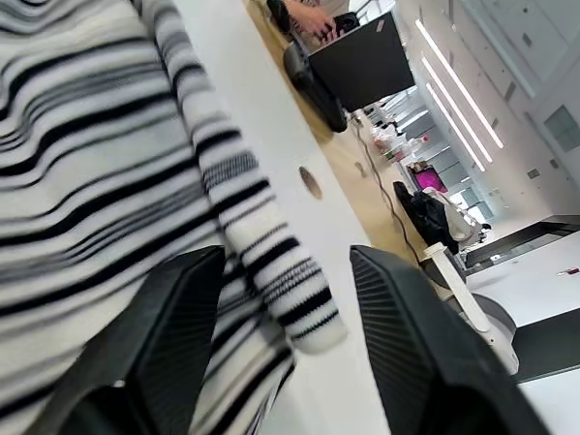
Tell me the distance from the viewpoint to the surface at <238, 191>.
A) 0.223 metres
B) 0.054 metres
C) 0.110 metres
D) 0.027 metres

C

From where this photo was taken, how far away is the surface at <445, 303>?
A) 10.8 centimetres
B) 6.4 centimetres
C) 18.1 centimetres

B

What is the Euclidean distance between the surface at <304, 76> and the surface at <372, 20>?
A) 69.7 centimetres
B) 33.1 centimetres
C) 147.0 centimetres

B

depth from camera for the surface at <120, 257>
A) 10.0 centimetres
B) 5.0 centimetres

A

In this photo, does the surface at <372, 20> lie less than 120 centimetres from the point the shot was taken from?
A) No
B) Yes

B

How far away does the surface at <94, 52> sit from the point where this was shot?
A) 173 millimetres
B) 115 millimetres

B

